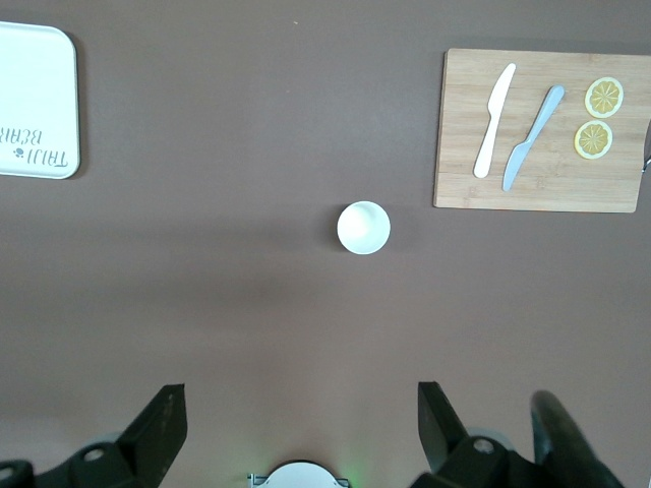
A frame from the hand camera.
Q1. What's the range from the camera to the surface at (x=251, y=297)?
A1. 26.3 inches.

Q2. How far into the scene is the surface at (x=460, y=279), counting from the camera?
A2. 26.3 inches.

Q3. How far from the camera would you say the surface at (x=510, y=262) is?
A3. 26.2 inches.

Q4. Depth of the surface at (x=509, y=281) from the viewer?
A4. 26.4 inches.

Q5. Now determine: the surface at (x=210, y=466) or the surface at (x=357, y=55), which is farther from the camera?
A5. The surface at (x=210, y=466).

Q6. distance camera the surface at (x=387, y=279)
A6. 26.2 inches.

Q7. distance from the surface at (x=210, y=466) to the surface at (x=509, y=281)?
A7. 25.2 inches.

